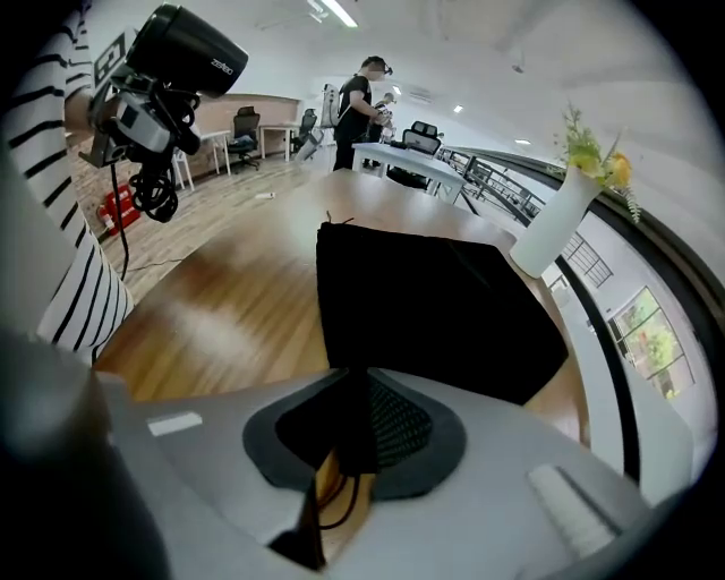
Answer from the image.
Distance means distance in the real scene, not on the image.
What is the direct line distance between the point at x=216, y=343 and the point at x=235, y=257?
It's about 0.103 meters.
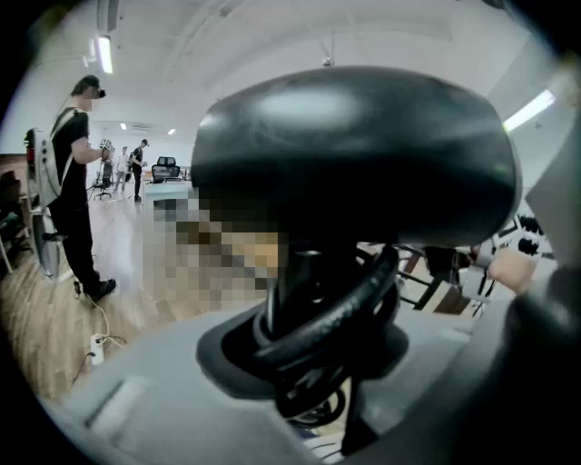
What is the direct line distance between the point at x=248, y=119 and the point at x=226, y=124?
It's about 0.013 meters.
